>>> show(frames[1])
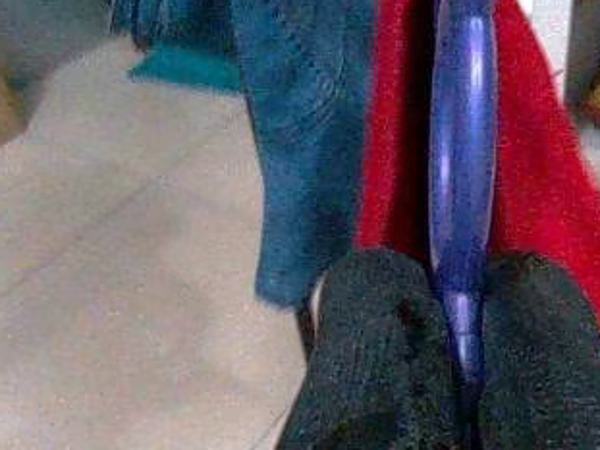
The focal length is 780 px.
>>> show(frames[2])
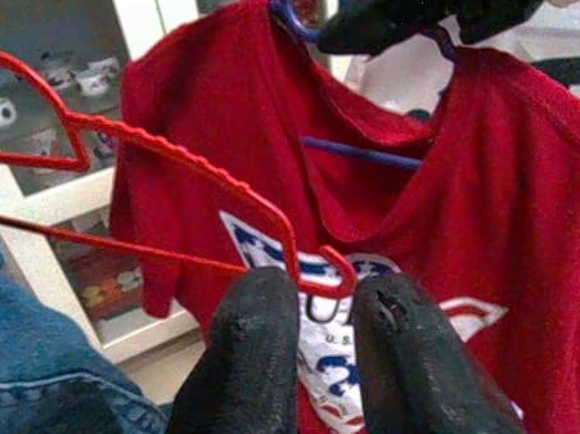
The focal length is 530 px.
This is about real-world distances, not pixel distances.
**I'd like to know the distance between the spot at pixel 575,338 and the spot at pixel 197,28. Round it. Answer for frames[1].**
Around 50 cm, point to point.

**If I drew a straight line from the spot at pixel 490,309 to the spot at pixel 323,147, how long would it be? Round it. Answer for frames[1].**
It comes to 39 cm.

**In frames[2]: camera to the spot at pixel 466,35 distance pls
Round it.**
26 cm.

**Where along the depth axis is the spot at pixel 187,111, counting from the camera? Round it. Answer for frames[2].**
The depth is 39 cm.

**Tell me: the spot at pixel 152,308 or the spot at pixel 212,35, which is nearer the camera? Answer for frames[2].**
Going with the spot at pixel 212,35.

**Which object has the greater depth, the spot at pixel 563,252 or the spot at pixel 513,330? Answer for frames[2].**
The spot at pixel 513,330 is the farther one.

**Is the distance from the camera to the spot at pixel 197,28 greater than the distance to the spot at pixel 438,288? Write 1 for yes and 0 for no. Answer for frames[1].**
1

